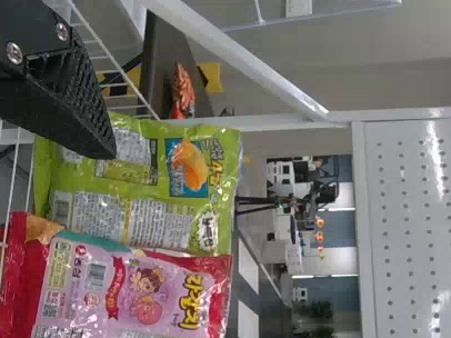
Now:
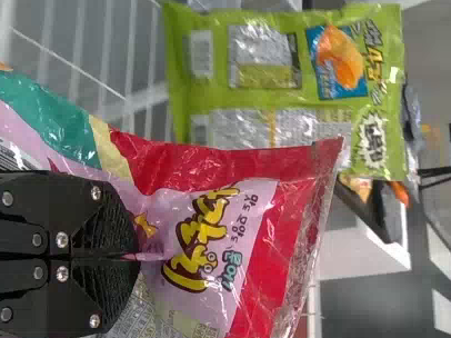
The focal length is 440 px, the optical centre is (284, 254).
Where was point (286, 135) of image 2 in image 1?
[138, 219]
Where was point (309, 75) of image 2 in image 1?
[164, 175]
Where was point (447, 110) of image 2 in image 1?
[267, 146]
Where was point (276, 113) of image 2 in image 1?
[132, 202]
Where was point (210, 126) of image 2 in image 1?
[73, 203]
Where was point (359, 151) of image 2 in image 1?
[196, 238]
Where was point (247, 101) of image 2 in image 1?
[109, 189]
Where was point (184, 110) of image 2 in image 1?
[48, 183]
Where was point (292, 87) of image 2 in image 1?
[149, 183]
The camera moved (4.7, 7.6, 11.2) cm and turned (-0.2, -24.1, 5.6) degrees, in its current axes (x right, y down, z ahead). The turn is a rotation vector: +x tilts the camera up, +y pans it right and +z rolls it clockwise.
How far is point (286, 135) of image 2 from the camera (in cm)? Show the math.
Same point in image 1: (138, 219)
Lens distortion: small
Without the rotation = (138, 219) rotated by (0.2, 24.1, -5.6) degrees = (325, 224)
Parallax in y = 224 - 135 = 89 px
Pixels from centre = 224 - 254 = -30 px
Depth = (focal length * move down - pixels from centre * move ahead) / parallax = (440 * 7.6 - (-30) * 11.2) / 89 = (3344 - (-336)) / 89 = 3680 / 89 = 41.3 cm
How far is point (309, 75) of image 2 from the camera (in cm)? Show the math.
Same point in image 1: (164, 175)
Lens distortion: small
Without the rotation = (164, 175) rotated by (0.2, 24.1, -5.6) degrees = (345, 178)
Parallax in y = 178 - 75 = 103 px
Pixels from centre = 178 - 254 = -76 px
Depth = (focal length * move down - pixels from centre * move ahead) / parallax = (440 * 7.6 - (-76) * 11.2) / 103 = (3344 - (-851.2)) / 103 = 4195.2 / 103 = 40.7 cm
